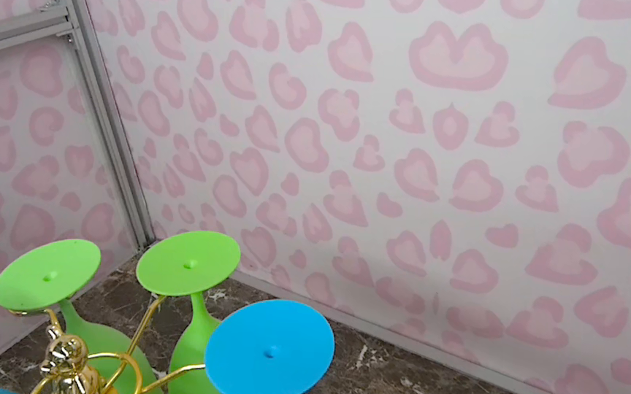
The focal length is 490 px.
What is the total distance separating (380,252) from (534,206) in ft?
0.71

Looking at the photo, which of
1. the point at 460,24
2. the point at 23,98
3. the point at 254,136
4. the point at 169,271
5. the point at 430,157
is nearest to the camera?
the point at 169,271

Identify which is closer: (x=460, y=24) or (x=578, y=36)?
(x=578, y=36)

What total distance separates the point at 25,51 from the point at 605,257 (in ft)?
2.69

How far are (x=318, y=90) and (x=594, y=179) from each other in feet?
1.06

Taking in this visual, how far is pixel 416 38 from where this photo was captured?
526mm

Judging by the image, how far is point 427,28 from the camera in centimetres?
51.5

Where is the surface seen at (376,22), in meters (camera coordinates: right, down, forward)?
(0.067, -0.176, 0.543)

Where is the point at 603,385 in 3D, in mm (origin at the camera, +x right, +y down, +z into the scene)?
(344, 212, 569)

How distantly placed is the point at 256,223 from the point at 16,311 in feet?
1.54

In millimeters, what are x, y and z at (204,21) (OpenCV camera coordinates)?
(-147, -218, 672)

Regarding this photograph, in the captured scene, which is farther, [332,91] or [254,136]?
[254,136]

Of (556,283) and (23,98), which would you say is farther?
(23,98)

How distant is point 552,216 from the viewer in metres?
0.52

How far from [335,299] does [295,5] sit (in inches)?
15.99

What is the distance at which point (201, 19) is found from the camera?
26.55 inches

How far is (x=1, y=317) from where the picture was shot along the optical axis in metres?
0.79

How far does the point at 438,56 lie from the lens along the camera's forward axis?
52.0 centimetres

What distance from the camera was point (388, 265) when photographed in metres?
0.68

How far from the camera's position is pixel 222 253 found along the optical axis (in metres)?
0.37

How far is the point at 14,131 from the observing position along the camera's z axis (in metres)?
0.76

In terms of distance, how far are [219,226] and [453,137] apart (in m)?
0.45

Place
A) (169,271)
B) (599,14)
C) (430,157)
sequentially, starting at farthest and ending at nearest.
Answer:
(430,157) > (599,14) > (169,271)
